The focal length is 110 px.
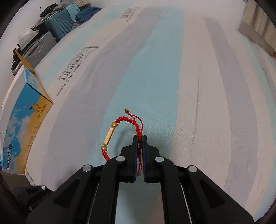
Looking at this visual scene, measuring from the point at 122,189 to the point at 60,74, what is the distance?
16.81 inches

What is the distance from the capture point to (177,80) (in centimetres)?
25.2

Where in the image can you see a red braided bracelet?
[128, 119]

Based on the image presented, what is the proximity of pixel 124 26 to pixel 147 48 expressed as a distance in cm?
28.8

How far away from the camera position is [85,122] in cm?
21.5

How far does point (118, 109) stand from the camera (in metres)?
0.23

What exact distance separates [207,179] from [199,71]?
0.30 meters

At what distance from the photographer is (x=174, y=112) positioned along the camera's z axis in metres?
0.21

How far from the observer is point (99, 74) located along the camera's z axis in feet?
0.91

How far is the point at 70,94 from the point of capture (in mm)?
253

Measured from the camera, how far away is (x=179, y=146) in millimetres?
184

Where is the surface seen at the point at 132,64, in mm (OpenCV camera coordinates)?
(-23, -139, 285)

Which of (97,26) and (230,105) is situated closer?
(230,105)

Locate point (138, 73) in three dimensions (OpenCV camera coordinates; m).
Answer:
(-0.007, -0.103, 0.268)

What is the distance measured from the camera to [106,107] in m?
0.23

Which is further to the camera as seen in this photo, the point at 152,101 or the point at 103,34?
the point at 103,34

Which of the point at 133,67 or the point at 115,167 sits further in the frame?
the point at 133,67

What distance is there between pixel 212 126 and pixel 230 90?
0.515ft
